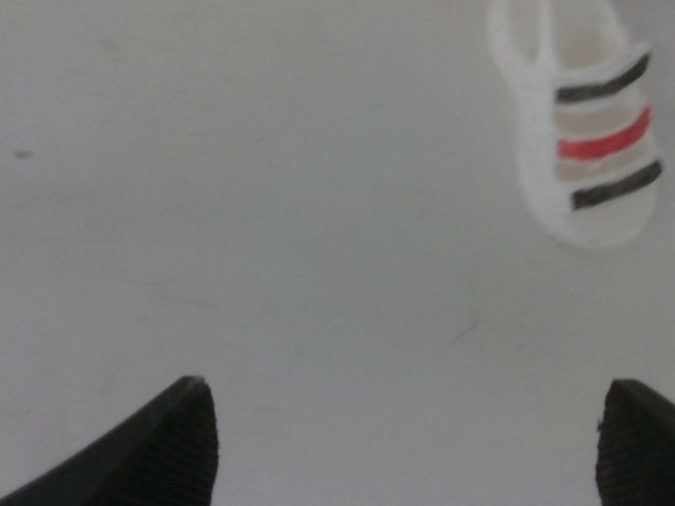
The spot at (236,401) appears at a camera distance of 30.3 cm.
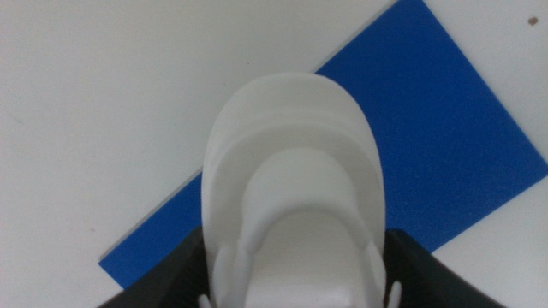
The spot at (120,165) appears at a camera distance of 19.7 cm.
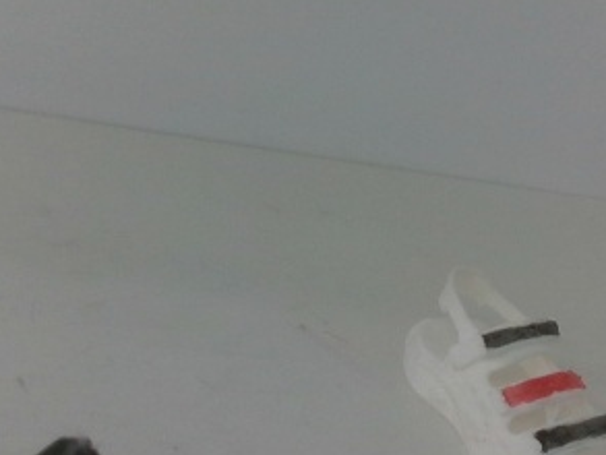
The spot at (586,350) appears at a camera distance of 46.9 cm.
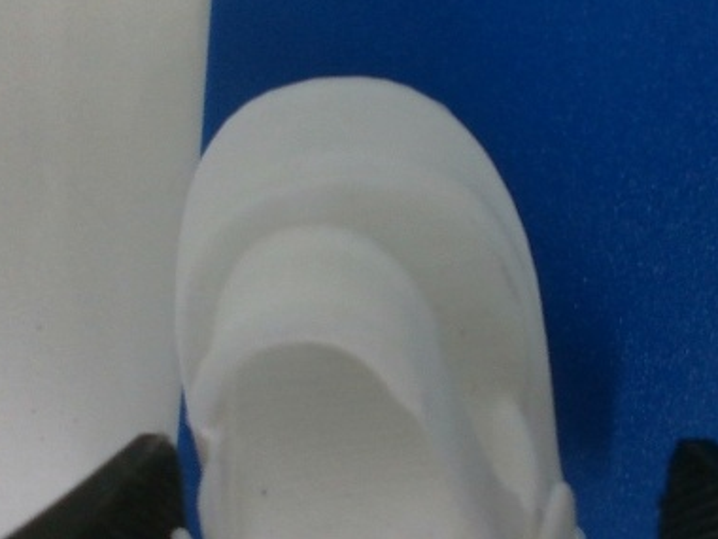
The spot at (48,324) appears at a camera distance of 14.1 cm.
